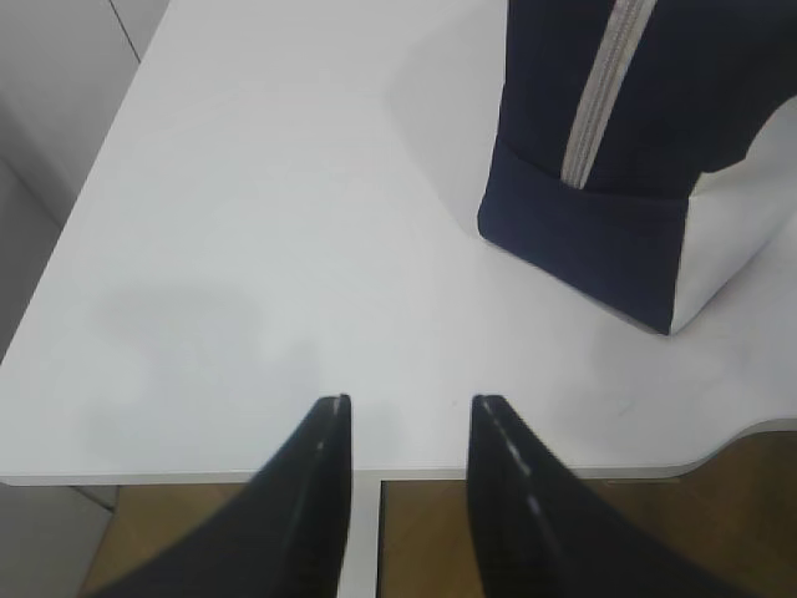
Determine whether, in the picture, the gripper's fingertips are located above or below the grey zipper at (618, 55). Below.
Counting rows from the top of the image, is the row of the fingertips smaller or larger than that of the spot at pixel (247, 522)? Smaller.
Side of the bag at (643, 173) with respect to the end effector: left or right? Right.
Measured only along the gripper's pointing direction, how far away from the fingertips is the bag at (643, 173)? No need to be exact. Approx. 16 centimeters.
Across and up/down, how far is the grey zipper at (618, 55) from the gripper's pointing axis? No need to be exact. Right by 8 centimeters, up by 7 centimeters.
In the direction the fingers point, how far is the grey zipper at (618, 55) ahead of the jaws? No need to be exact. Approx. 14 centimeters.
